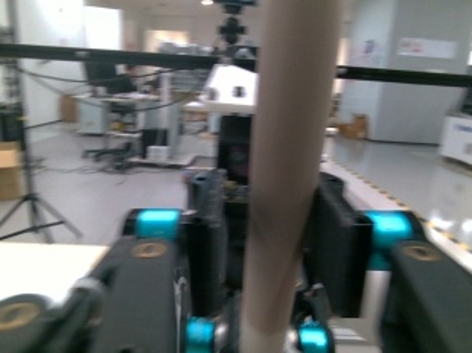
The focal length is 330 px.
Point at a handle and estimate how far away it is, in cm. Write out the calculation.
Location: (291, 152)
Edge pixels: (250, 179), (315, 184)
Apparent size = sqrt((315 - 250)^2 + (184 - 179)^2) = 65 px
Physical size: about 1.7 cm
Distance from the camera = focal length * physical size / apparent size = 330 * 1.7 / 65 = 8.6 cm
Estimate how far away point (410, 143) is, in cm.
524.8
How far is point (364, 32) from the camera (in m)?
5.069
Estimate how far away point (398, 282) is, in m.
0.065
